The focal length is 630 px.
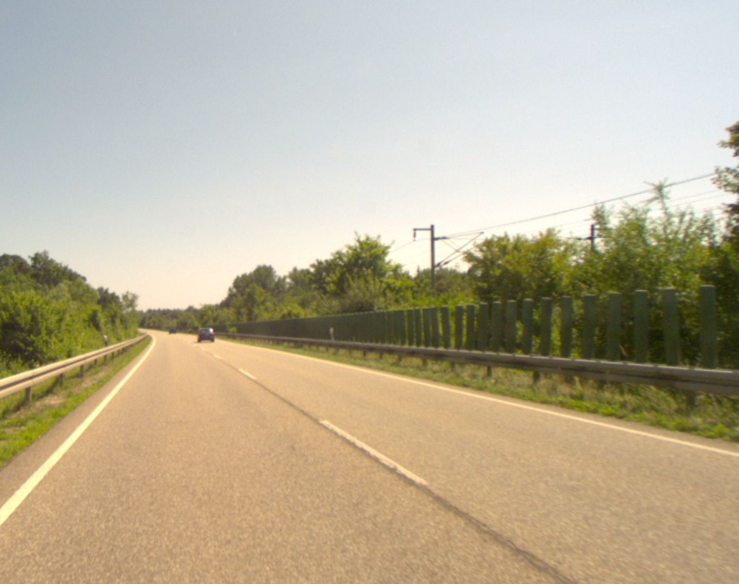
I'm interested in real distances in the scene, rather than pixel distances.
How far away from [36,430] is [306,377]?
1119 cm

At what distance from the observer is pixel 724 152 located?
15.5 meters

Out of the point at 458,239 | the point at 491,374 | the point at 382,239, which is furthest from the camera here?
the point at 458,239

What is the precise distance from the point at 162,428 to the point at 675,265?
11162 mm

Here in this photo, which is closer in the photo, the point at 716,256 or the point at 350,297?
the point at 716,256

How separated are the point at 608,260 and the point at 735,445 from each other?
8.10 m

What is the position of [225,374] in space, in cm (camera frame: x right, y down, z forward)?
(-495, 277, 2094)

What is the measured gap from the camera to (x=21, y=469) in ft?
21.6

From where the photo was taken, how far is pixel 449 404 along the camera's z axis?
13481 mm

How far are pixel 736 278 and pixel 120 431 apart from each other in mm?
11873

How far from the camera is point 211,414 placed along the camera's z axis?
453 inches

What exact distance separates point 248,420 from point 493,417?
164 inches

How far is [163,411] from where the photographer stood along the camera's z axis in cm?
1155

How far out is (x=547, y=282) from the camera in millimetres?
24601

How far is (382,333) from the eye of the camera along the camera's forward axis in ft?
79.2

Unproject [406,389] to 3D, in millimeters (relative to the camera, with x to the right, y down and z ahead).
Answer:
(690, 2409, 16396)

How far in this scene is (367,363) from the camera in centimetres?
2394

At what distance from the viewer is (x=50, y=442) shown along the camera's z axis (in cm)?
818

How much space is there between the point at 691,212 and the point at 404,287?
966 inches

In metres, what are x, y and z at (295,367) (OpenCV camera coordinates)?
(-2.96, 2.86, 24.13)

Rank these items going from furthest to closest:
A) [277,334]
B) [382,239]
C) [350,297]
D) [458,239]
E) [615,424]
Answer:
1. [458,239]
2. [277,334]
3. [382,239]
4. [350,297]
5. [615,424]

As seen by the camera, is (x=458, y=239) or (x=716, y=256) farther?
(x=458, y=239)
